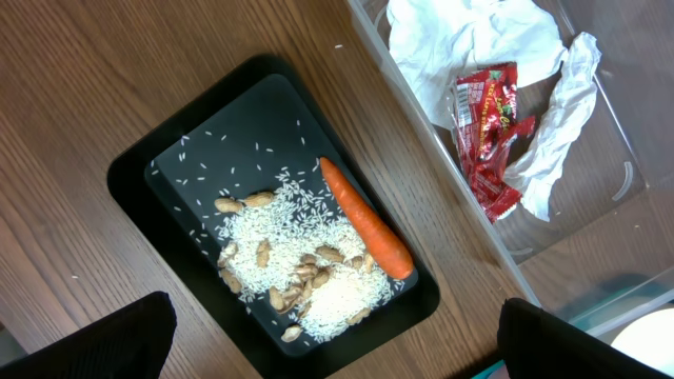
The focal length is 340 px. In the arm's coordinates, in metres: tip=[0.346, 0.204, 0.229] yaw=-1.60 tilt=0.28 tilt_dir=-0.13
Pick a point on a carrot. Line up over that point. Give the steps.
Carrot: pixel (387, 248)
Where the gripper would land: (329, 183)
Gap right in the image ≈ 0.053 m
Gap up in the image ≈ -0.056 m
Image right, in the arm's axes = (cos(yaw), sin(yaw)) = (cos(-1.60), sin(-1.60)) = (-0.029, -1.000)
Image up, in the arm's axes = (-sin(yaw), cos(yaw)) = (1.000, -0.029)
Move = gap right · image right + gap up · image up = 0.053 · (-0.029, -1.000) + (-0.056) · (1.000, -0.029) = (-0.058, -0.051) m
Target = tip + move = (0.346, 0.204) + (-0.058, -0.051) = (0.288, 0.153) m
Length of the move = √((-0.058)² + (-0.051)²) = 0.077 m
Already lined up (within 0.02 m)? 0.077 ≥ 0.02, so no
